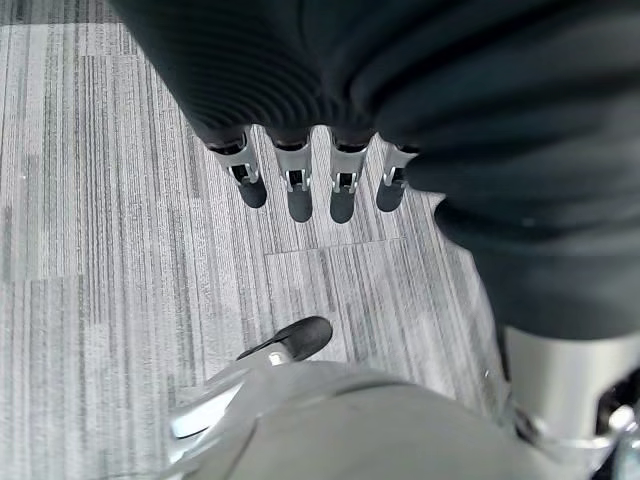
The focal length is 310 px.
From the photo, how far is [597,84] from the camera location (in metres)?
0.04

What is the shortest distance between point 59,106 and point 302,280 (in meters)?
0.54

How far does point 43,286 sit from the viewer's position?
49.6 centimetres

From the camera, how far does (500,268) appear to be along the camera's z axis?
75mm

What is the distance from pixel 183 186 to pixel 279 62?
0.57 meters

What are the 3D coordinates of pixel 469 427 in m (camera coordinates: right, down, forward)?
(0.062, 0.074, 0.137)

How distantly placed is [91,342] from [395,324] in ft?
1.68

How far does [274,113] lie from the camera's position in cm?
8.3

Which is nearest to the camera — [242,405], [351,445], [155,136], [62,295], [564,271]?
[564,271]

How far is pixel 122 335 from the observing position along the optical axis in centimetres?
50.4

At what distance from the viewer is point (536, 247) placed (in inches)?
2.60

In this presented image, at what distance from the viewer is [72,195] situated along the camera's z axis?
1.746 feet

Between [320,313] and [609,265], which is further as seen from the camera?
[320,313]

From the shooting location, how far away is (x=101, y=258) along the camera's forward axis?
1.709 feet

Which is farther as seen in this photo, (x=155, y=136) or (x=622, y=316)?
(x=155, y=136)

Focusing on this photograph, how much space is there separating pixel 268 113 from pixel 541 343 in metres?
0.09

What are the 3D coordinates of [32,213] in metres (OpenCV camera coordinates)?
(-0.488, -0.074, 0.514)

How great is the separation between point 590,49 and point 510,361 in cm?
8.1

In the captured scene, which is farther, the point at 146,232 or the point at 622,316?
the point at 146,232

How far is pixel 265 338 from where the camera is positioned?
54.5 cm

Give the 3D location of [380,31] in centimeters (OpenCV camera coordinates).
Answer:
(0.9, -3.6, 5.0)

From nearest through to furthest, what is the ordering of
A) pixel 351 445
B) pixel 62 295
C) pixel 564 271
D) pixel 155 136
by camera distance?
pixel 564 271
pixel 351 445
pixel 62 295
pixel 155 136

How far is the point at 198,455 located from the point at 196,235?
444mm
